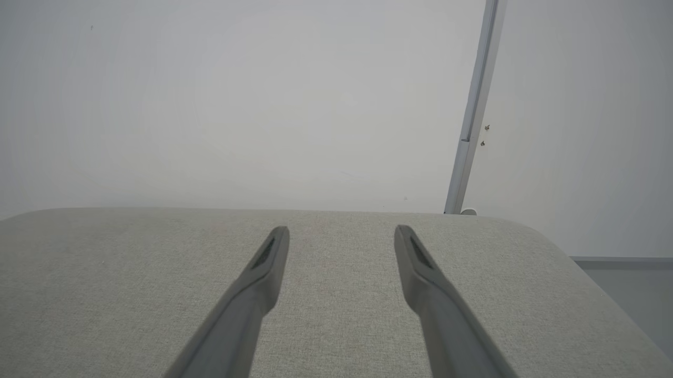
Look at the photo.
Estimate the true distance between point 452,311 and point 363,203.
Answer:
600 mm
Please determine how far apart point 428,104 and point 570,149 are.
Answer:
409 mm
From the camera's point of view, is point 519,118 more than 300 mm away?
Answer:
yes
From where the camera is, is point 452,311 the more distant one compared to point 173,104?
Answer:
no
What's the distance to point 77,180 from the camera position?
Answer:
650 mm
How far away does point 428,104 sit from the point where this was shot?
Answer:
561 mm
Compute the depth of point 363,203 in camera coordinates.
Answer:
665 mm
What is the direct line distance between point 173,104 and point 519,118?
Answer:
796 mm
